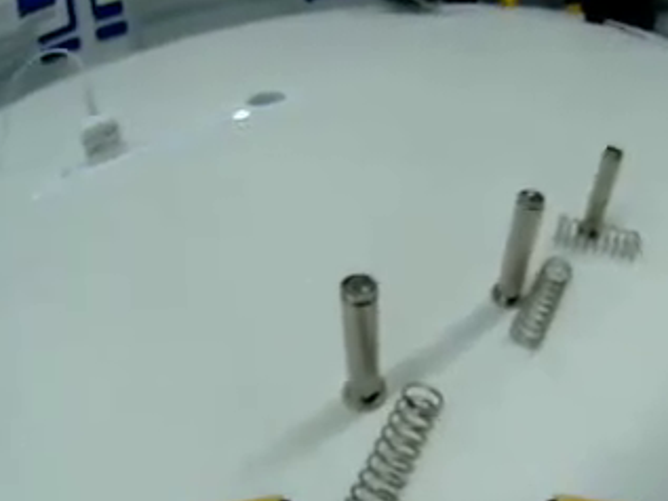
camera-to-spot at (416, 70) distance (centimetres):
51.7
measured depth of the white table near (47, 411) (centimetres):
16.9
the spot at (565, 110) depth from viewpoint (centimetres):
41.1
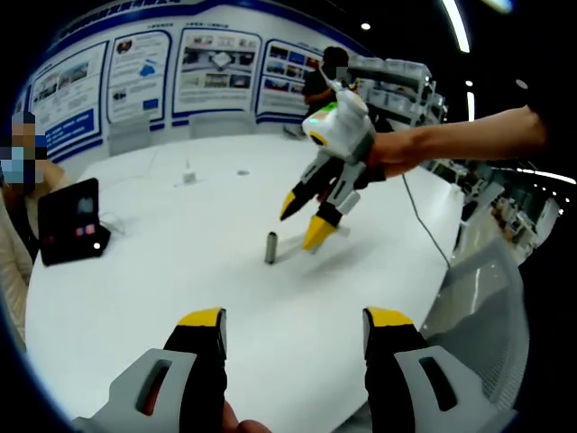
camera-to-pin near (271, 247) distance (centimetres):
27.7
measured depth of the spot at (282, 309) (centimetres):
23.5
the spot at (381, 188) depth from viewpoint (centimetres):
67.1
